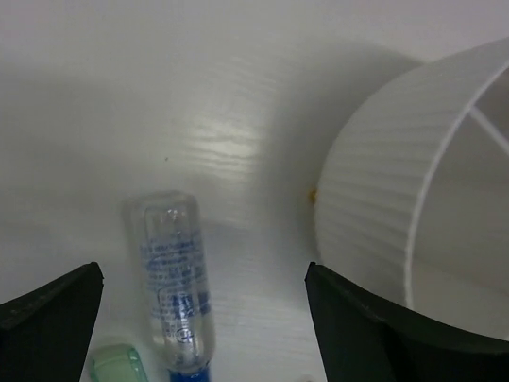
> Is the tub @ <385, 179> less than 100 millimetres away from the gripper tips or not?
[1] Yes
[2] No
[1]
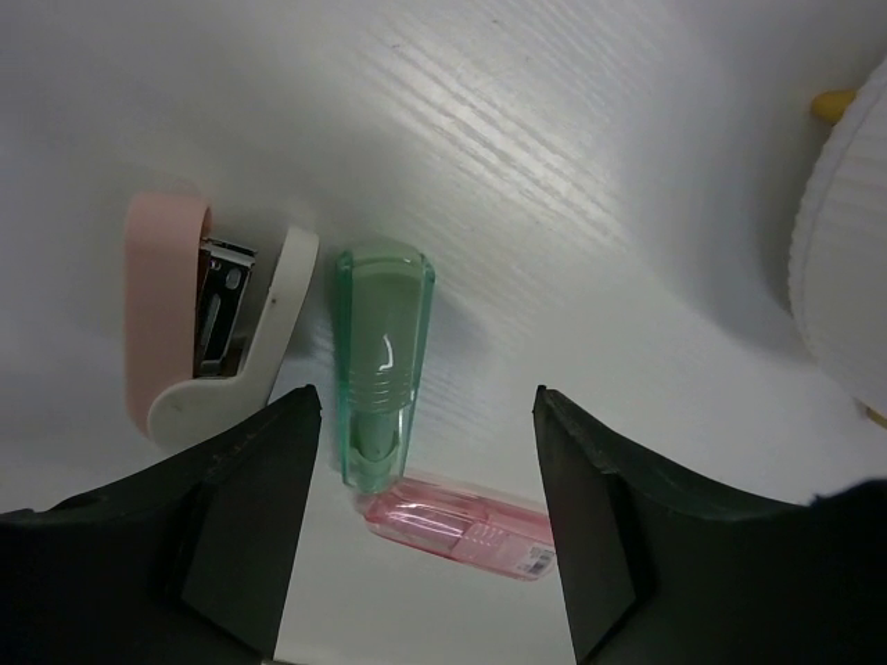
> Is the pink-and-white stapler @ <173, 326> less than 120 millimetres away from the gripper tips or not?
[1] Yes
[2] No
[1]
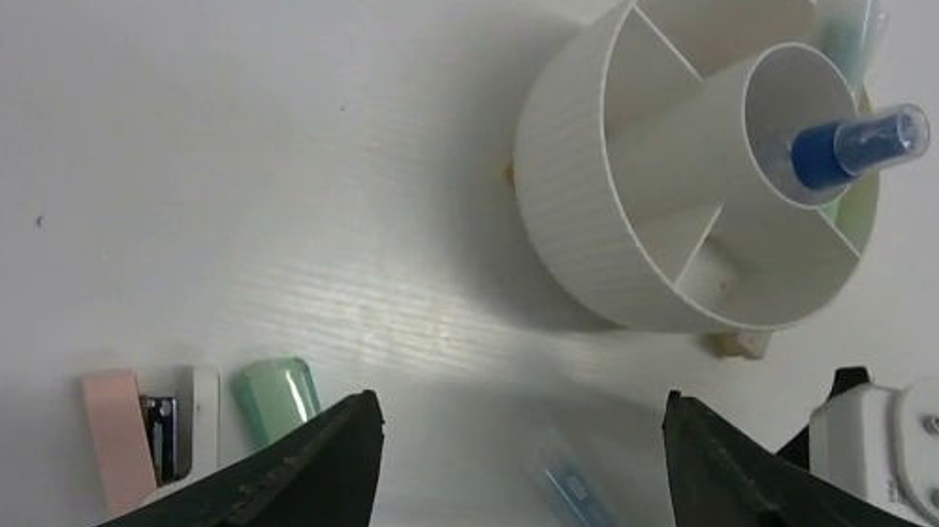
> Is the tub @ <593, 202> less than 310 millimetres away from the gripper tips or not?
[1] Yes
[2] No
[1]
